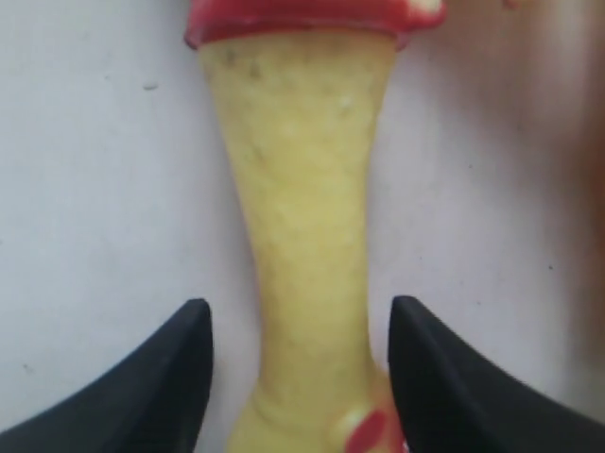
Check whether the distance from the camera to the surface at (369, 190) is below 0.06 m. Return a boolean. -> false
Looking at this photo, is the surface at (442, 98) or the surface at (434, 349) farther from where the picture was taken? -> the surface at (442, 98)
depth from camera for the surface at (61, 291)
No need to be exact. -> 0.14 m
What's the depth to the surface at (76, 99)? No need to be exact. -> 0.13 m
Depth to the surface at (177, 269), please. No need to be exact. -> 0.14 m
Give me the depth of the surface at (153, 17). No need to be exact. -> 0.13 m
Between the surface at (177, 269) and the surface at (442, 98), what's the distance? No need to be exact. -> 0.10 m
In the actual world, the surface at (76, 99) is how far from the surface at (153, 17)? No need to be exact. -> 0.03 m
